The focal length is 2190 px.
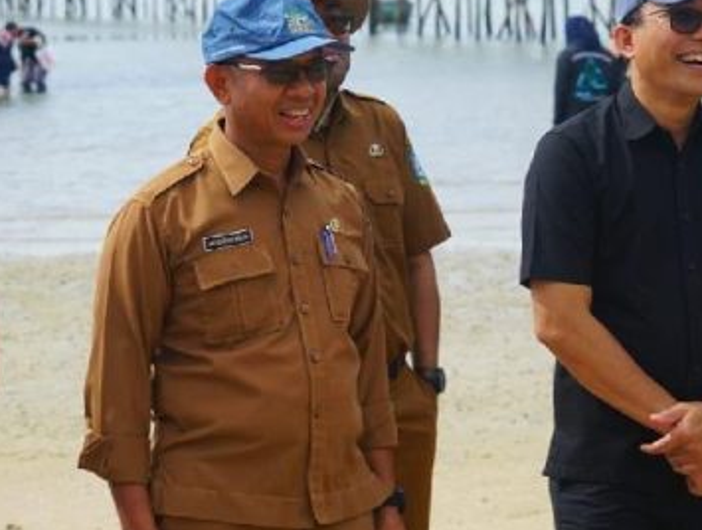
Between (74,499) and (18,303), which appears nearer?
(74,499)

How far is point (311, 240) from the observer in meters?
4.15

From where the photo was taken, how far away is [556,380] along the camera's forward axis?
4.49 m

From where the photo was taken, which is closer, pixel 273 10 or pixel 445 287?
pixel 273 10

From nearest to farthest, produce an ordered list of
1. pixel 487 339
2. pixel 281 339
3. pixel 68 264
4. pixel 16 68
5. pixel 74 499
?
pixel 281 339, pixel 74 499, pixel 487 339, pixel 68 264, pixel 16 68

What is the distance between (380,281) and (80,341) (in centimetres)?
786

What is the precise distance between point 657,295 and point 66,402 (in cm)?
682

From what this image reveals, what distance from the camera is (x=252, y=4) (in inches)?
162

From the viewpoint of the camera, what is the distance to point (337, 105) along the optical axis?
4.94 meters

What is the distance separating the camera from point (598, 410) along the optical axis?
14.1 feet

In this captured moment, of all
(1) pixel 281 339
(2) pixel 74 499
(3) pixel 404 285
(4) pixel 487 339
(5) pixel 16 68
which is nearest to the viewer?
(1) pixel 281 339

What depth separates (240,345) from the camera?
406cm

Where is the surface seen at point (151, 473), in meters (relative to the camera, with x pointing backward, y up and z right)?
(-4.08, -0.39, -0.37)

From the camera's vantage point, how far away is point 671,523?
4.29 m

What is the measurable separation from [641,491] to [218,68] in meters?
1.16

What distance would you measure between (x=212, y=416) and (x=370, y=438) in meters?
0.41

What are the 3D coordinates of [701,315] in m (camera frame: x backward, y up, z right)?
(-4.31, -0.10, 0.69)

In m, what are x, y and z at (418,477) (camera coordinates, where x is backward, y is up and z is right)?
(-4.99, -0.49, 0.15)

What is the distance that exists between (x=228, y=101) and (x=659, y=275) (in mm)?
917

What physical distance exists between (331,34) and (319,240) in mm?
579

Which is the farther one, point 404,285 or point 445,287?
point 445,287

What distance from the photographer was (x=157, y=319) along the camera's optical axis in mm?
4056

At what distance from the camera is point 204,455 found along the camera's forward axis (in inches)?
159
